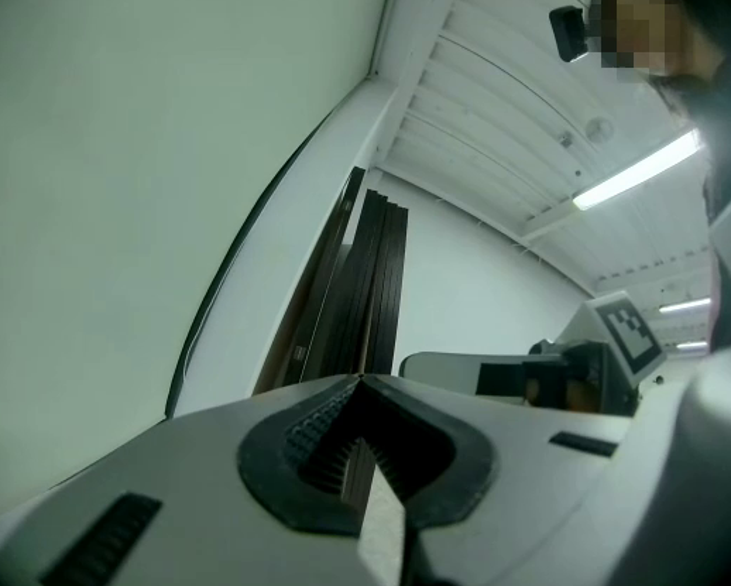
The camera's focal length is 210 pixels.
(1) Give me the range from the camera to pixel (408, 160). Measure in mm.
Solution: It's 1875 millimeters away.
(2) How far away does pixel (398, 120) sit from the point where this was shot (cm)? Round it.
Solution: Roughly 139 centimeters.
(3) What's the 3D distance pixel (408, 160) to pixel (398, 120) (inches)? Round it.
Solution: Best guess: 20 inches.
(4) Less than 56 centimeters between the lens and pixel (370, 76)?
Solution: no
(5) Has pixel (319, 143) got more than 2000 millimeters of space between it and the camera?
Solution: no
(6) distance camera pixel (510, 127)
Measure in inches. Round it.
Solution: The depth is 46 inches.
